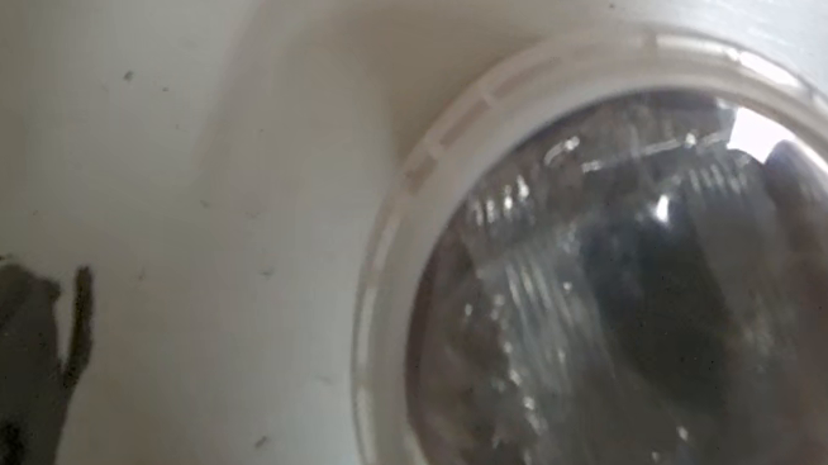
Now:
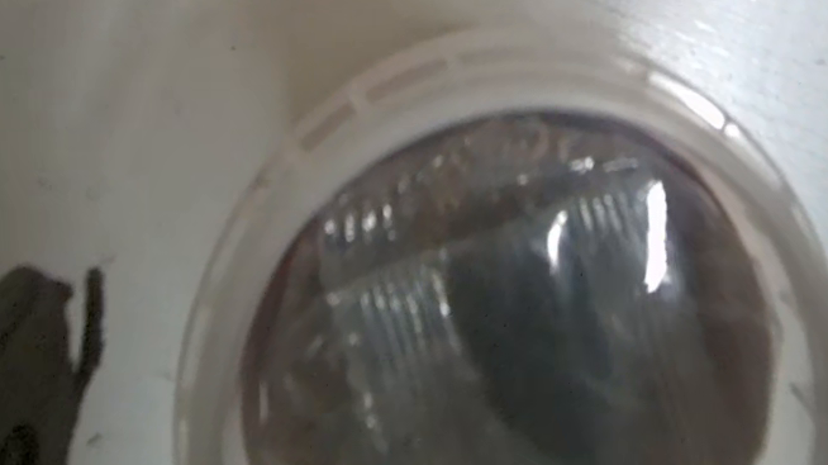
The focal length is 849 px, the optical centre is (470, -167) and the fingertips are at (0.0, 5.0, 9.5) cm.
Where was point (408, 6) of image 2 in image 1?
[516, 24]
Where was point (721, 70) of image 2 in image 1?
[818, 70]
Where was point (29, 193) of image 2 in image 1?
[193, 212]
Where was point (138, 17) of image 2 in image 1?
[283, 44]
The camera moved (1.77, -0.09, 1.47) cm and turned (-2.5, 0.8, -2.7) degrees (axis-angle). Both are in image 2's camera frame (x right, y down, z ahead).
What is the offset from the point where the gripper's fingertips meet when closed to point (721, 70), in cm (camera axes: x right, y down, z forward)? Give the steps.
In image 1: (818, 70)
Lens distortion: small
Corrected for the turn = (818, 70) rotated by (2.5, -0.8, 2.7) degrees = (790, 45)
Parallax in x = 790 - 721 = 69 px
Pixels from centre = 790 - 470 = 320 px
Depth = (focal length * move right - pixels from centre * move ahead) / parallax = (849 * 1.77 - 320 * 1.47) / 69 = (1502.73 - 470.4) / 69 = 1032.33 / 69 = 15.0 cm
Right of the camera ≈ 4.4 cm
Down from the camera ≈ 3.9 cm
Offset = (right, down, depth) - fingertips = (4.4, 3.9, 15.0) - (0.0, 5.0, 9.5) = (4.4, -1.1, 5.5) cm
Would closing now pinch that exact spot? no
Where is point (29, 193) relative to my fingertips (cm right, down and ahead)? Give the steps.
In image 1: (193, 212)
Lens distortion: small
Corrected for the turn = (193, 212) rotated by (2.5, -0.8, 2.7) degrees = (168, 157)
Parallax in x = 168 - 29 = 139 px
Pixels from centre = 168 - 470 = -302 px
Depth = (focal length * move right - pixels from centre * move ahead) / parallax = (849 * 1.77 - (-302) * 1.47) / 139 = (1502.73 - (-443.94)) / 139 = 1946.67 / 139 = 14.0 cm
Right of the camera ≈ -7.3 cm
Down from the camera ≈ 5.6 cm
Offset = (right, down, depth) - fingertips = (-7.3, 5.6, 14.0) - (0.0, 5.0, 9.5) = (-7.3, 0.6, 4.5) cm
Would closing now pinch that exact spot? no
